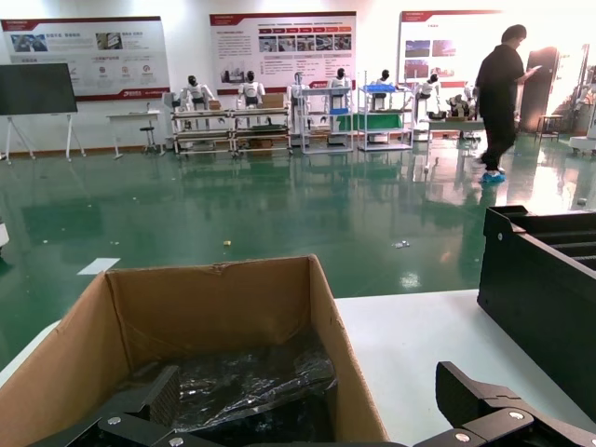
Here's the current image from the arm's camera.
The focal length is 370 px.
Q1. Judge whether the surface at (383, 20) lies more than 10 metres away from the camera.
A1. No.

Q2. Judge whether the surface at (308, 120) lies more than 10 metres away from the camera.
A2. No.

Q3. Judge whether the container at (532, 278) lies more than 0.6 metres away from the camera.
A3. No.

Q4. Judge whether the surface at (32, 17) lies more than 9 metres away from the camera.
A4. No.

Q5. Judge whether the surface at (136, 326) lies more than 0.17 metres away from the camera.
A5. Yes.

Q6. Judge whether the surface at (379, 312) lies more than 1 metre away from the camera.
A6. No.

